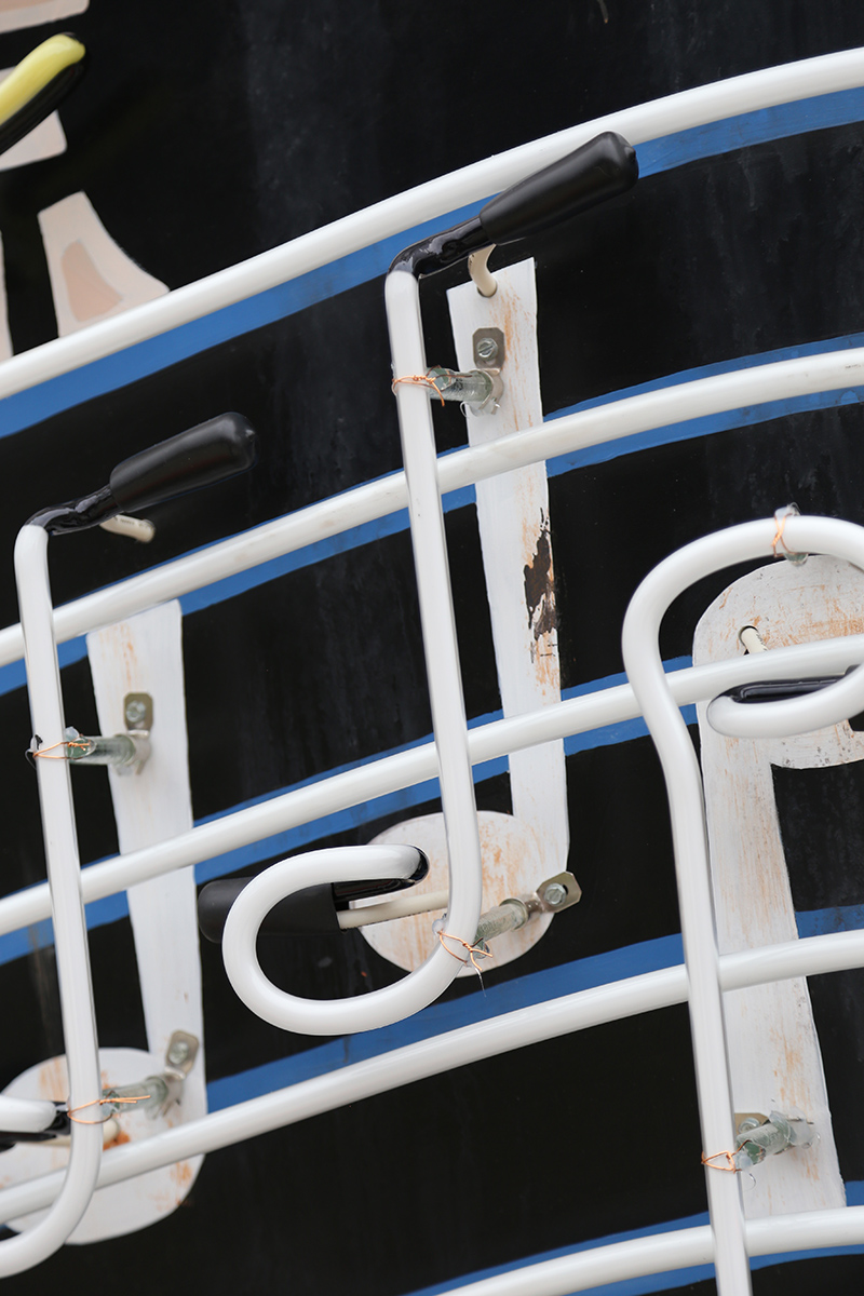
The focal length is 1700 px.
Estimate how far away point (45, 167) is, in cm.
86.1
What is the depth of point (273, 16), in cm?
82.3
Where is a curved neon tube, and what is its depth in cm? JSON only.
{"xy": [325, 1010], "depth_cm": 67.1}
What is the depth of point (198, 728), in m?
0.817
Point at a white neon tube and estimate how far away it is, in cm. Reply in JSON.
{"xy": [437, 644], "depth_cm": 68.8}
